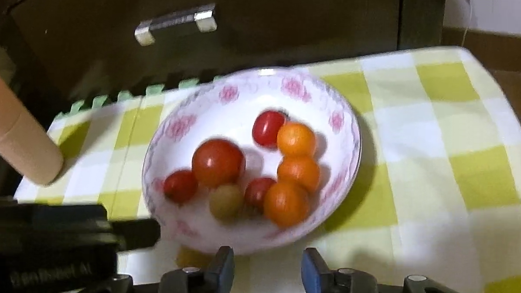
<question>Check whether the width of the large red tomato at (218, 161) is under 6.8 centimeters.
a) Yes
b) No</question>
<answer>a)</answer>
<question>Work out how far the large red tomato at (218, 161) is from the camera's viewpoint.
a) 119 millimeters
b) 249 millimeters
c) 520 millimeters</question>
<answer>b)</answer>
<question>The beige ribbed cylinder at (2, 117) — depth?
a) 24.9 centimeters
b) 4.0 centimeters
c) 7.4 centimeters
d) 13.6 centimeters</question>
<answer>a)</answer>
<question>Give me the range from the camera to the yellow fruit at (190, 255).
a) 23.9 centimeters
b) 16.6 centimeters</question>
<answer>a)</answer>
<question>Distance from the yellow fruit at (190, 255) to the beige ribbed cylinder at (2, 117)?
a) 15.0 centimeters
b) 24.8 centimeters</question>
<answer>b)</answer>
